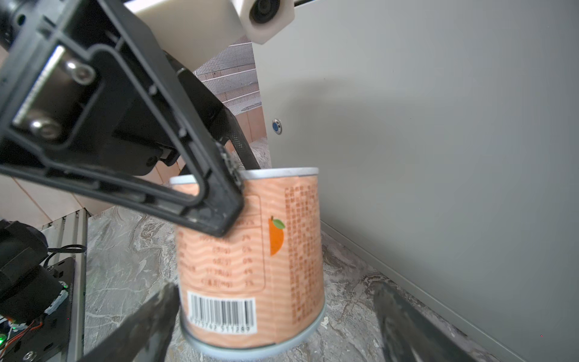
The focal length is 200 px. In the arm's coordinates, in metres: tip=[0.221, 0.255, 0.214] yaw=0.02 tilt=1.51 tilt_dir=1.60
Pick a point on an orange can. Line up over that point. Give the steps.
Orange can: at (250, 256)
Spot straight below the gripper: (272, 292)
Error right in the image ≈ -0.003 m
Error up in the image ≈ -0.007 m, after correcting for the viewing angle (in raw pixels, the point is above the landing spot)
Image right, in the arm's axes = (cos(yaw), sin(yaw)) = (cos(0.02), sin(0.02)) = (1.000, 0.020)
Image up, in the arm's axes = (-sin(yaw), cos(yaw)) = (-0.020, 1.000)
Move = error right × image right + error up × image up = -0.003 × (1.000, 0.020) + (-0.007) × (-0.020, 1.000) = (-0.003, -0.007) m
Goal = tip + move = (0.221, 0.255) + (-0.003, -0.007) = (0.218, 0.248) m
Length of the move = √((-0.003)² + (-0.007)²) = 0.008 m
Lined up to begin with (within 0.02 m)? 0.008 < 0.02, so yes
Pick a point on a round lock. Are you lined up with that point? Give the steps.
Round lock: at (276, 127)
Spot straight below the gripper: (272, 292)
Error right in the image ≈ 0.003 m
Error up in the image ≈ 0.306 m
Image right, in the arm's axes = (cos(yaw), sin(yaw)) = (cos(0.02), sin(0.02)) = (1.000, 0.020)
Image up, in the arm's axes = (-sin(yaw), cos(yaw)) = (-0.020, 1.000)
Move = error right × image right + error up × image up = 0.003 × (1.000, 0.020) + 0.306 × (-0.020, 1.000) = (-0.003, 0.306) m
Goal = tip + move = (0.221, 0.255) + (-0.003, 0.306) = (0.218, 0.561) m
Length of the move = √((-0.003)² + 0.306²) = 0.306 m
Lined up (within 0.02 m)? 0.306 ≥ 0.02, so no
